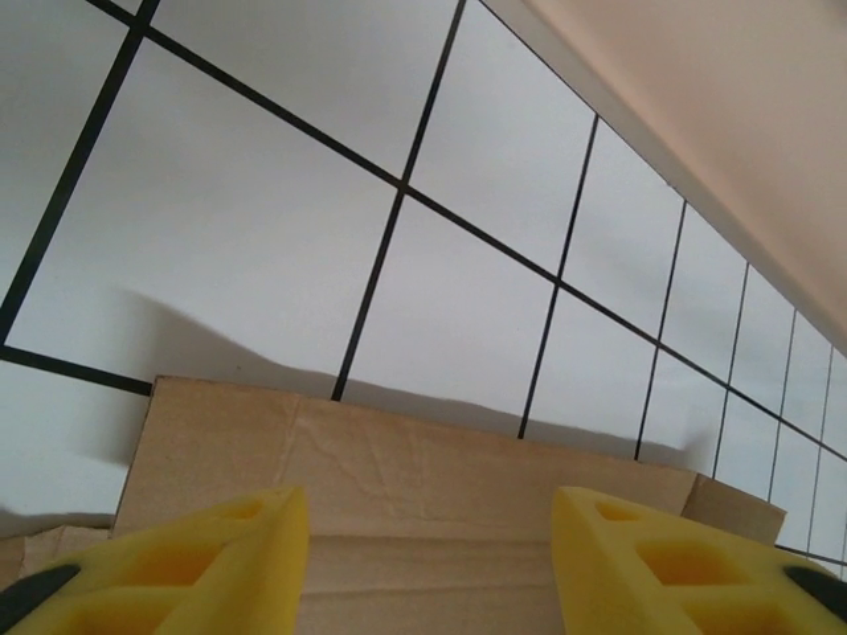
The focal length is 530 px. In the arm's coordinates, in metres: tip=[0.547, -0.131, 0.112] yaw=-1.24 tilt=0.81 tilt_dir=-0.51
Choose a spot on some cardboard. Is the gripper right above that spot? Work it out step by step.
Cardboard: pixel (430, 515)
Spot straight below the gripper: (250, 438)
Gap right in the picture ≈ 0.079 m
Gap up in the picture ≈ -0.041 m
Picture right, in the arm's axes = (cos(yaw), sin(yaw)) = (cos(-1.24), sin(-1.24)) = (0.325, -0.946)
Picture up, in the arm's axes = (-sin(yaw), cos(yaw)) = (0.946, 0.325)
Move = gap right × picture right + gap up × picture up = 0.079 × (0.325, -0.946) + (-0.041) × (0.946, 0.325) = (-0.013, -0.088) m
Target = tip + move = (0.547, -0.131) + (-0.013, -0.088) = (0.534, -0.219) m
Distance to move = √((-0.013)² + (-0.088)²) = 0.089 m
Lined up (within 0.02 m)? 0.089 ≥ 0.02, so no
